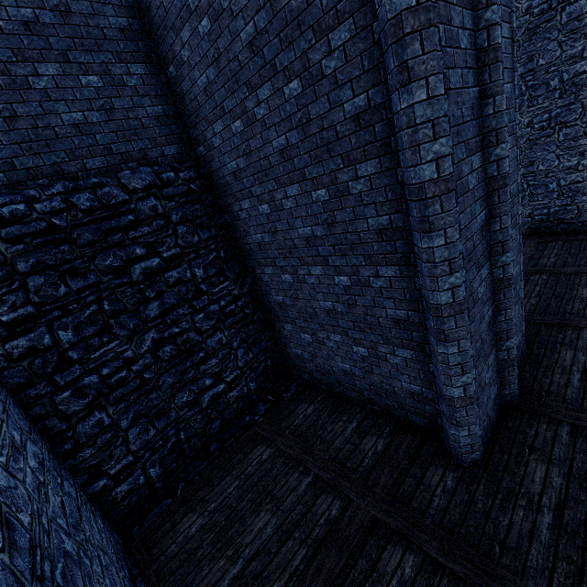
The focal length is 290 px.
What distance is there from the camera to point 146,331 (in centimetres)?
571

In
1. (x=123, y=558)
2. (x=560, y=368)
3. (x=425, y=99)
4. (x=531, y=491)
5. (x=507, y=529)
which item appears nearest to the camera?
(x=425, y=99)

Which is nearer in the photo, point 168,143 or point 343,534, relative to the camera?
point 343,534

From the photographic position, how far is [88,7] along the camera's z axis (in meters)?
5.20

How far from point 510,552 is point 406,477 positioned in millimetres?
1435

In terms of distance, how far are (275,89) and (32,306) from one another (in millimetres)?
5018

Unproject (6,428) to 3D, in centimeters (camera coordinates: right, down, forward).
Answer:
(-337, 159, 345)

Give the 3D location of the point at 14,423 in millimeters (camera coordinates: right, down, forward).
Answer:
(-3594, 1670, 3777)

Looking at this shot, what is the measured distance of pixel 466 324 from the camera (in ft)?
12.5

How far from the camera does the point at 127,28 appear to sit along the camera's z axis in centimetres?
561

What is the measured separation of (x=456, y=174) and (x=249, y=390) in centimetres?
613

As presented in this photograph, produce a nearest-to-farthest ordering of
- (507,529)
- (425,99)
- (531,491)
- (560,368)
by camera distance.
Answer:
(425,99) → (507,529) → (531,491) → (560,368)

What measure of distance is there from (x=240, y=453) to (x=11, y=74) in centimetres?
773

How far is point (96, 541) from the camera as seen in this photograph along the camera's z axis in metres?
3.99

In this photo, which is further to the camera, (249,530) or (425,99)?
(249,530)

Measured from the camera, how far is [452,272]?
350 cm

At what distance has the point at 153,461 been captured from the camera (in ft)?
18.6

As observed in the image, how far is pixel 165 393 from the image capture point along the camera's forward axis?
19.3 feet

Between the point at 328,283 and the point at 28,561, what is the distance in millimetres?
4767

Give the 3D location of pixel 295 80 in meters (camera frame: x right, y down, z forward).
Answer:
(0.03, -2.97, 4.09)

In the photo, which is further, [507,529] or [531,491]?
[531,491]

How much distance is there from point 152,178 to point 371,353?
546 cm

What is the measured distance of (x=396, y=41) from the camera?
2.78m
